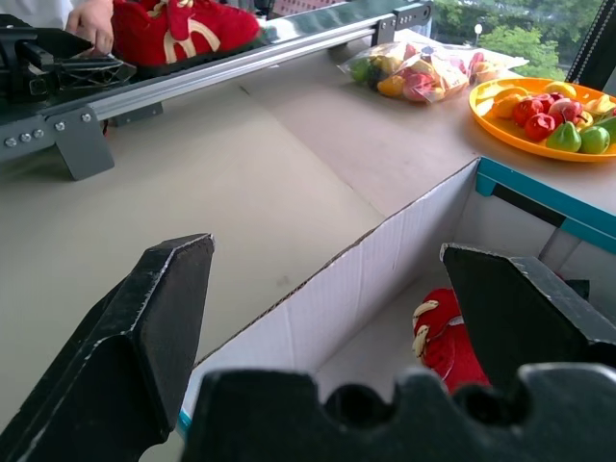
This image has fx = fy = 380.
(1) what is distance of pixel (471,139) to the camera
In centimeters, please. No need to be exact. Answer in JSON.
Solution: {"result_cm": 47}
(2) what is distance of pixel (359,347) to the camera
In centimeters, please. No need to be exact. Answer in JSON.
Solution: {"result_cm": 26}
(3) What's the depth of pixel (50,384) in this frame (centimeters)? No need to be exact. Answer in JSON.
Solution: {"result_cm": 5}
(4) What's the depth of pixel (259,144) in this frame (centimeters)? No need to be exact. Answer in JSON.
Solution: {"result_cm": 47}
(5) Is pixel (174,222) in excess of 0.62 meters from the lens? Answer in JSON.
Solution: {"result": false}
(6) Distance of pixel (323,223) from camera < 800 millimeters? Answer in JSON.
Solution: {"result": true}
